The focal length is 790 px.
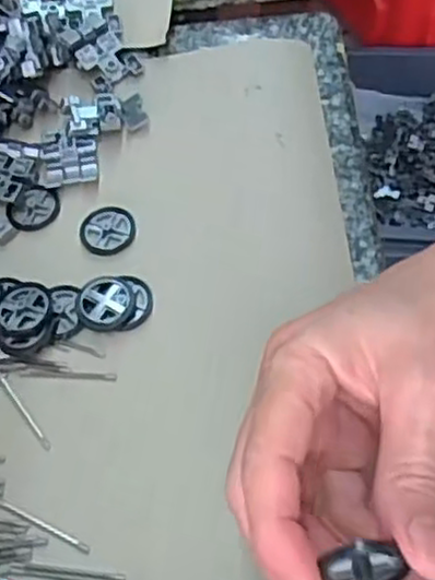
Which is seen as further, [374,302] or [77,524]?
[77,524]

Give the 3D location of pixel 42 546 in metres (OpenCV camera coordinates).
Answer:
(-0.068, 0.098, 0.324)

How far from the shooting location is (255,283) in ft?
1.240

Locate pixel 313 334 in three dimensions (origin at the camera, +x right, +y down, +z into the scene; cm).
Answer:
(3.1, 1.4, 26.2)

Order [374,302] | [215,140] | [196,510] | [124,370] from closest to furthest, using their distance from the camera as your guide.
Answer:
1. [374,302]
2. [196,510]
3. [124,370]
4. [215,140]

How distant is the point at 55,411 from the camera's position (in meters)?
0.354

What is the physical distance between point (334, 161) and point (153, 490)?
18.9cm

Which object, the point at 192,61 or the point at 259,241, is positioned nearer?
the point at 259,241

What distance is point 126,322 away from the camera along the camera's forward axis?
1.214 feet

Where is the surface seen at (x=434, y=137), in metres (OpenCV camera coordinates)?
(0.348, -0.245, 1.259)

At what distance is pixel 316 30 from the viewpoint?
467mm

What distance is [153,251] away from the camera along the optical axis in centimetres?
39.2

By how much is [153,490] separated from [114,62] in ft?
0.811

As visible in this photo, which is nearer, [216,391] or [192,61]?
[216,391]

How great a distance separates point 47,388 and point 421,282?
174 millimetres

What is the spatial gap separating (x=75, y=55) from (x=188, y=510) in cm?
26.5

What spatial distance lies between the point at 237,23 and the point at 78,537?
1.017 ft

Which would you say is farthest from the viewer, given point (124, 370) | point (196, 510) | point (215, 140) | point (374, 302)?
point (215, 140)

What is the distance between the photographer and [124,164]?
0.420 meters

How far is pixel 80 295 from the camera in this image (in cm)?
37.4

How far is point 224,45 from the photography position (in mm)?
469

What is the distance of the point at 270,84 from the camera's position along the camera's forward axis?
0.442m

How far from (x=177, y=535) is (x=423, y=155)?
1024 mm
